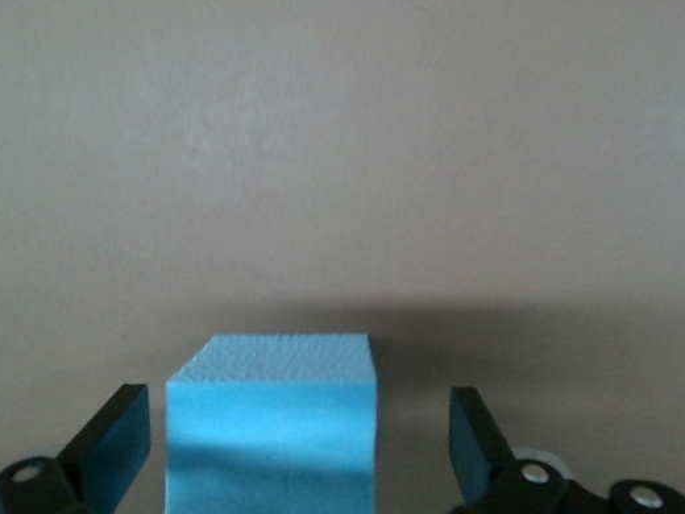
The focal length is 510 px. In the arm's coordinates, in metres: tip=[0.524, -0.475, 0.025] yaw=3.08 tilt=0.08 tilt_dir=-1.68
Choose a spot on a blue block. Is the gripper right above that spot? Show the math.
Blue block: pixel (273, 421)
Spot straight below the gripper: (301, 396)
Offset right in the picture ≈ -0.005 m
Offset up in the picture ≈ 0.007 m (measured in the arm's xy plane; from this camera angle, the point appears below the landing spot)
Picture right, in the arm's axes = (cos(yaw), sin(yaw)) = (cos(3.08), sin(3.08)) = (-0.998, 0.062)
Picture up, in the arm's axes = (-sin(yaw), cos(yaw)) = (-0.062, -0.998)
Move = offset right × picture right + offset up × picture up = -0.005 × (-0.998, 0.062) + 0.007 × (-0.062, -0.998) = (0.005, -0.007) m
Target = tip + move = (0.524, -0.475) + (0.005, -0.007) = (0.529, -0.482) m
Distance to move = √(0.005² + (-0.007)²) = 0.009 m
Lined up (within 0.02 m)? 0.009 < 0.02, so yes
